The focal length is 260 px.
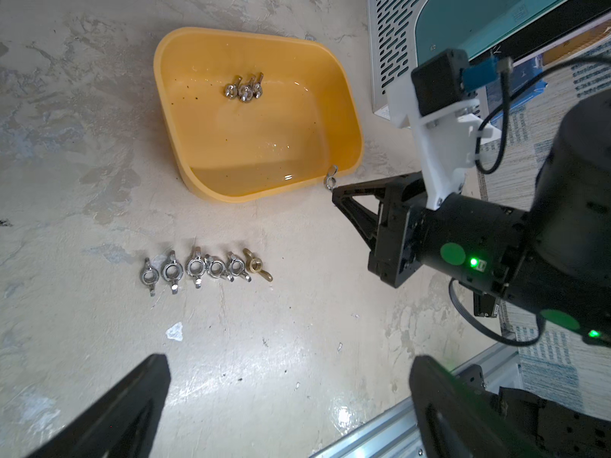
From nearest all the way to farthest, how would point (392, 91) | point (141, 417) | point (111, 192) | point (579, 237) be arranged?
point (141, 417)
point (579, 237)
point (392, 91)
point (111, 192)

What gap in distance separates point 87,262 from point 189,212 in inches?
3.90

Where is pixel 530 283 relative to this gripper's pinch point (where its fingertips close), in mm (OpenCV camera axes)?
(129, -20, 53)

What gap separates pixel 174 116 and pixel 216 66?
77mm

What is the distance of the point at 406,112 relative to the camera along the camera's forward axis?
180 mm

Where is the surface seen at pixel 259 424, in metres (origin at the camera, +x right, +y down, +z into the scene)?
(-0.054, 0.209, 0.296)

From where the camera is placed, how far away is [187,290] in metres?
0.268

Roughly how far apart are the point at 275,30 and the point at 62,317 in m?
0.412

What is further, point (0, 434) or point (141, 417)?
point (0, 434)

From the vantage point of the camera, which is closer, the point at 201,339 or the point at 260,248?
the point at 201,339

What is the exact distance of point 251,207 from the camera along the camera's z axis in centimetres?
31.9

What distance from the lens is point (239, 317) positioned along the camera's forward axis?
296 millimetres

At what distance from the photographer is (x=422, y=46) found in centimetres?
40.9

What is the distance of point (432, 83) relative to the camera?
0.543 feet

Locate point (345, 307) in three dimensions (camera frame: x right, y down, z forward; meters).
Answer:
(0.057, 0.109, 0.385)

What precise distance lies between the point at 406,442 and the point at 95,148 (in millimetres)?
558

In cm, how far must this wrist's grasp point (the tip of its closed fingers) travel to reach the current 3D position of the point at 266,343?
23.3

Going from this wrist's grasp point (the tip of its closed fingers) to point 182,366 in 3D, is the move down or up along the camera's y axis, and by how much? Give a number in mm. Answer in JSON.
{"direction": "down", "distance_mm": 82}

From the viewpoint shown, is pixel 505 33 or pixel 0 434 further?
pixel 505 33

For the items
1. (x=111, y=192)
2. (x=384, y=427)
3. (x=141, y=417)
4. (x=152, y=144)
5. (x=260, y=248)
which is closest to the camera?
(x=141, y=417)

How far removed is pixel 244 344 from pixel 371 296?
0.215 m

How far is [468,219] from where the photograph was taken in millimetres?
174

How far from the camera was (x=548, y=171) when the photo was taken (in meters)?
0.125

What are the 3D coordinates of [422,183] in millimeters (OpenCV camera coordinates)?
(85, -31, 193)

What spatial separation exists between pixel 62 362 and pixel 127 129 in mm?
207

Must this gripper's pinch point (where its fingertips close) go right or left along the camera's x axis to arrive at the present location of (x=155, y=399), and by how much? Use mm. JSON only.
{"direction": "left", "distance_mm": 44}

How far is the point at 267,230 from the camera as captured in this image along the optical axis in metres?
0.327
